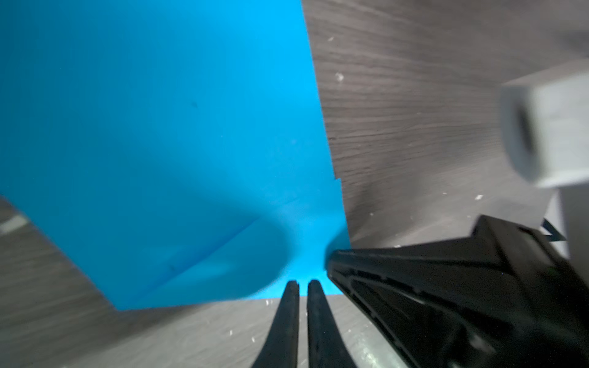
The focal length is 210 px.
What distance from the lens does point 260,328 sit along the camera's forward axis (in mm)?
116

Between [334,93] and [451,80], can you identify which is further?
[451,80]

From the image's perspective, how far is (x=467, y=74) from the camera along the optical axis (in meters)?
0.15

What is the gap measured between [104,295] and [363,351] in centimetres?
20.1

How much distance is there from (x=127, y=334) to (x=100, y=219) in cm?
4.7

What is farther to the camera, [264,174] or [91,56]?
[264,174]

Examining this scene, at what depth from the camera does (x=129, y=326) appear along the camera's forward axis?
0.266 feet

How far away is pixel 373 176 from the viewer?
12.8cm

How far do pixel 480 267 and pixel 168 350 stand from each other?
5.29 inches

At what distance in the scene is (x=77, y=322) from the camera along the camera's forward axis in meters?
0.07

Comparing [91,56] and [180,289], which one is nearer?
[91,56]

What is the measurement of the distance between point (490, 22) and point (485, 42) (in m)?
0.01

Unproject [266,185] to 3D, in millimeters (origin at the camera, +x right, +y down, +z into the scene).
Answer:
(-16, 4, 94)

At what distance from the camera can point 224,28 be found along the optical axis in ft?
0.23

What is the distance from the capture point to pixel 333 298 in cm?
14.2

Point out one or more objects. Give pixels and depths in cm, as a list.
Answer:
- paper (159, 143): 7.0 cm

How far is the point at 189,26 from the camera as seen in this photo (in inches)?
2.57

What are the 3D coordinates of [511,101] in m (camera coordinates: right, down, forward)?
(0.067, -0.022, 0.065)
